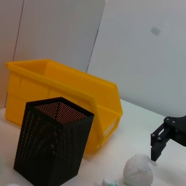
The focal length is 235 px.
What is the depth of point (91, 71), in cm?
88.3
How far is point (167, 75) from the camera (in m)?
0.823
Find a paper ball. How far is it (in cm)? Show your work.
Location: (138, 170)
Opposite edges: (124, 167), (152, 173)
Apparent size = √((152 − 124)² + (173 − 167)²) = 29 px
Actual size ≈ 4.7 cm
Depth = focal length × actual size ÷ apparent size = 235 × 4.7 ÷ 29 = 38.1 cm
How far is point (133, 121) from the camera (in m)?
0.684
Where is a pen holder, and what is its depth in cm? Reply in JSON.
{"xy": [53, 145], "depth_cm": 30.8}
